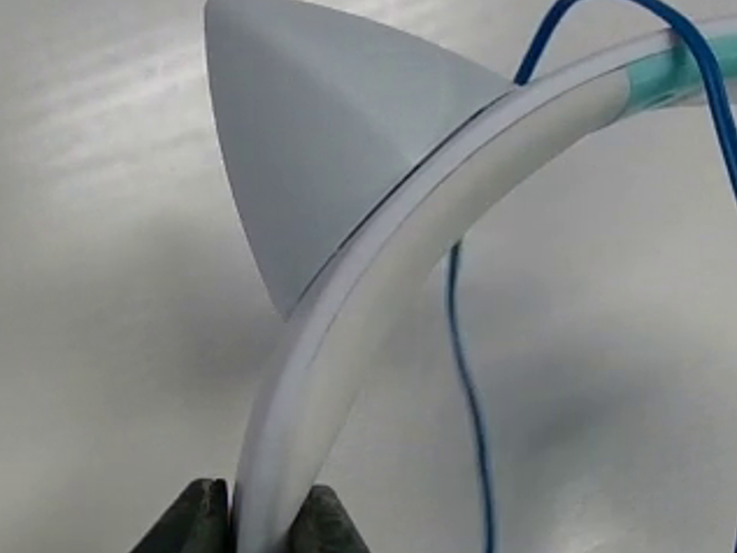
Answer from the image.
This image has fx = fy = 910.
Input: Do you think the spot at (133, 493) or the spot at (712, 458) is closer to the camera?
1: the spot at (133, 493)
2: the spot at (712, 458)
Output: 1
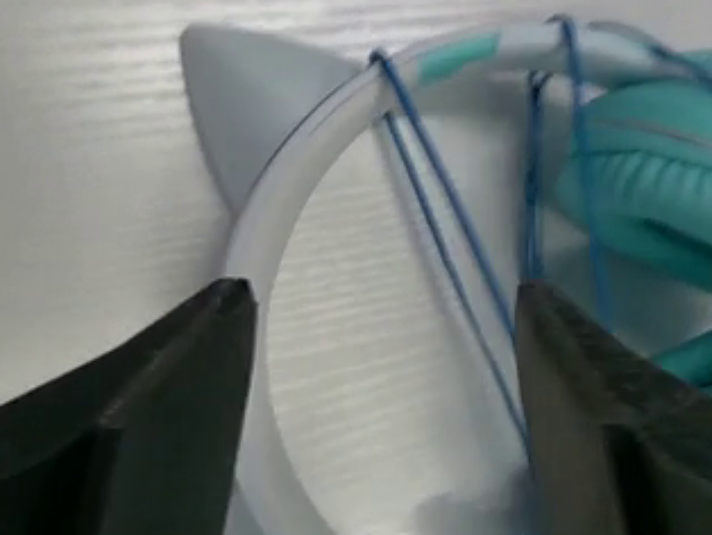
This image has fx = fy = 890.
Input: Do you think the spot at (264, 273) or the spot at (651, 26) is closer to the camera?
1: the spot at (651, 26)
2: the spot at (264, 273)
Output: 2
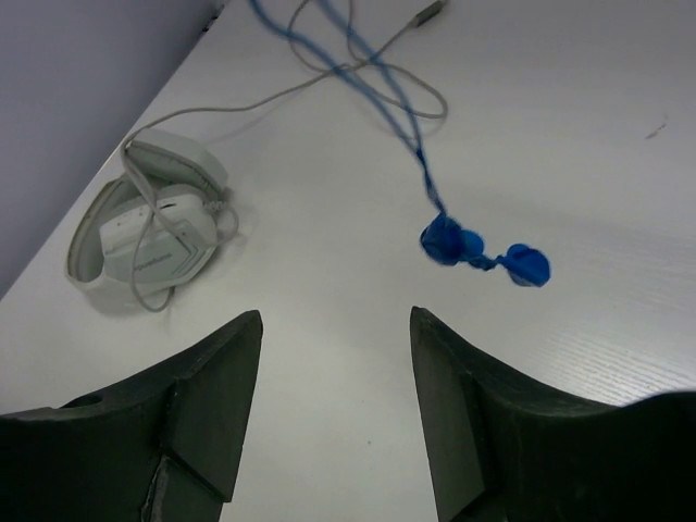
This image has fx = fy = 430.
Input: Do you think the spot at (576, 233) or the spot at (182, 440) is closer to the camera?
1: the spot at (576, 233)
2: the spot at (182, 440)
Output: 2
